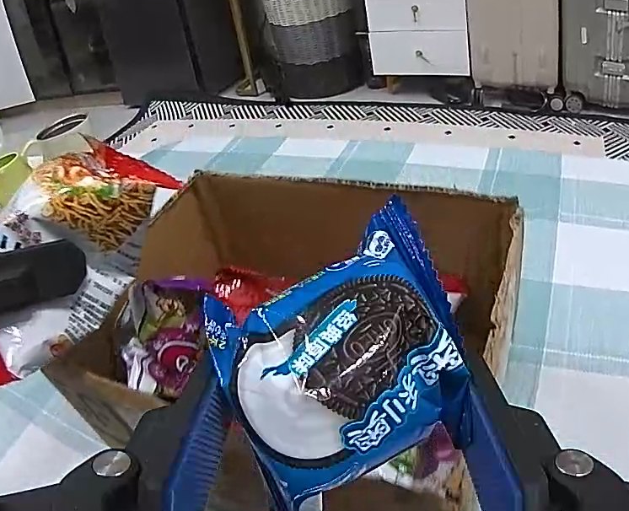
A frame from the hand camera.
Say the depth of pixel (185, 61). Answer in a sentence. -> In camera coordinates, pixel (185, 61) has a depth of 254cm.
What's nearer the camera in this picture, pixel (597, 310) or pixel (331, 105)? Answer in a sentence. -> In this photo, of pixel (597, 310) and pixel (331, 105), the one closer to the camera is pixel (597, 310).
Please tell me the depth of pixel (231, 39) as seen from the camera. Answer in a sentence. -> Pixel (231, 39) sits 263cm from the camera.
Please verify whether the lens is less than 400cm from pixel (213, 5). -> yes
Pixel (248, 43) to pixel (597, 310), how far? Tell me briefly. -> Straight-line distance, pixel (248, 43) to pixel (597, 310): 259cm.
